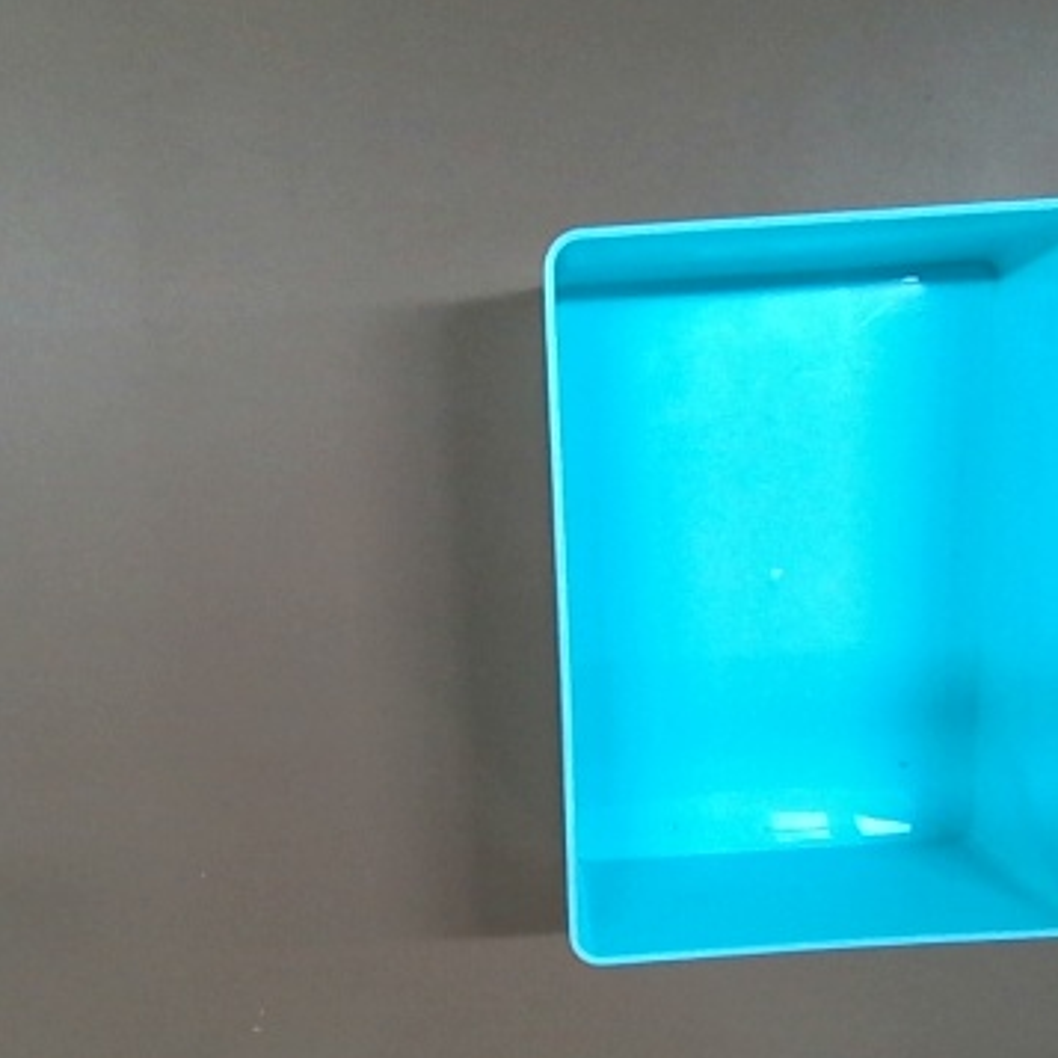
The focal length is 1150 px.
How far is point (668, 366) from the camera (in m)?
0.57
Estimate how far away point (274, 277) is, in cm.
55.6
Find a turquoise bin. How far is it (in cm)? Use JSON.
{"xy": [843, 428], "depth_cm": 57.4}
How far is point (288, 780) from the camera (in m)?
0.61
